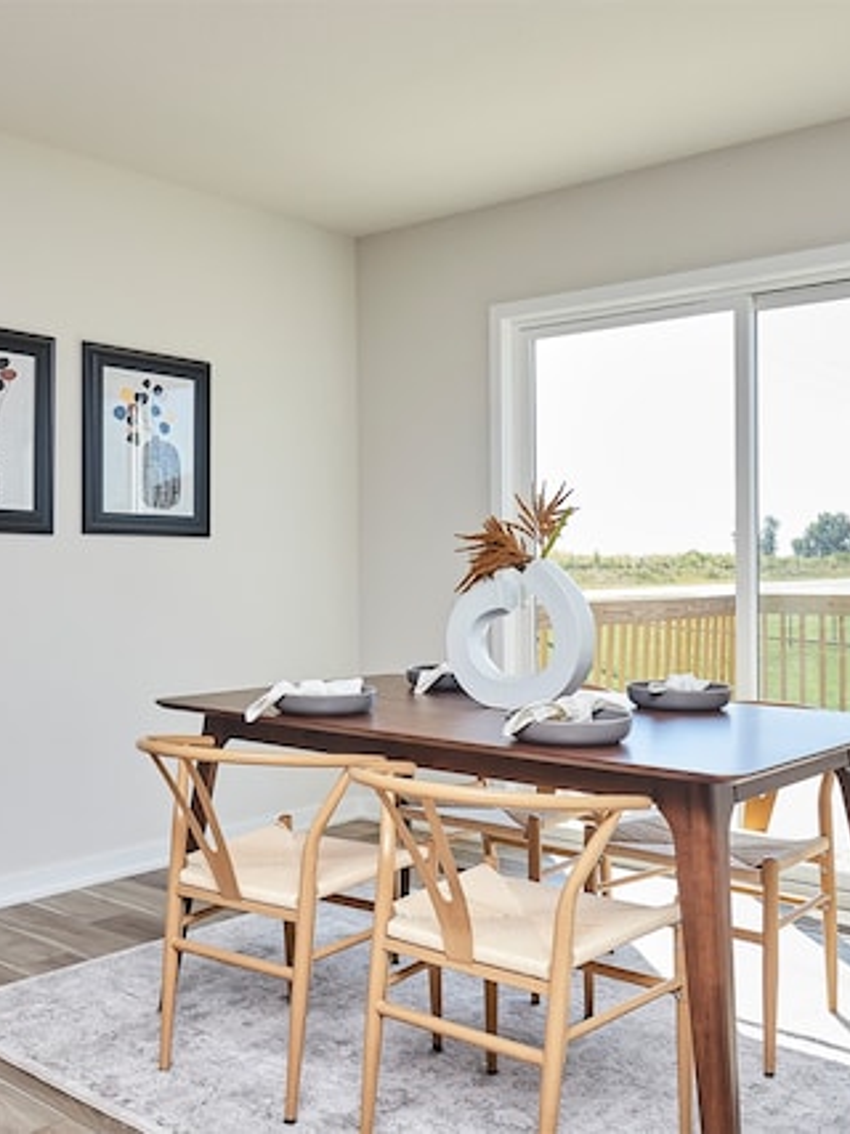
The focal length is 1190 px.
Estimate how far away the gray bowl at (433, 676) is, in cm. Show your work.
Opposite edges: (406, 678), (456, 677)
Physical span ≈ 12.7 cm
Apparent span = √((456 - 406)² + (678 - 677)²) = 50 px
Depth = focal length · physical span / apparent span = 1190 · 12.7 / 50 = 302.3 cm
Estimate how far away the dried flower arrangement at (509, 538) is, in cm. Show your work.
Opposite edges: (464, 574), (577, 510)
Physical span ≈ 28.7 cm
Apparent span = √((577 - 464)² + (574 - 510)²) = 130 px
Depth = focal length · physical span / apparent span = 1190 · 28.7 / 130 = 262.7 cm
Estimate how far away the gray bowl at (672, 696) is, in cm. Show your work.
Opposite edges: (627, 697), (730, 698)
Physical span ≈ 23.4 cm
Apparent span = √((730 - 627)² + (698 - 697)²) = 103 px
Depth = focal length · physical span / apparent span = 1190 · 23.4 / 103 = 270.3 cm
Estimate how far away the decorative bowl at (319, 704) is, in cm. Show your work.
Opposite edges: (276, 706), (374, 699)
Physical span ≈ 22.0 cm
Apparent span = √((374 - 276)² + (706 - 699)²) = 98 px
Depth = focal length · physical span / apparent span = 1190 · 22.0 / 98 = 267.1 cm
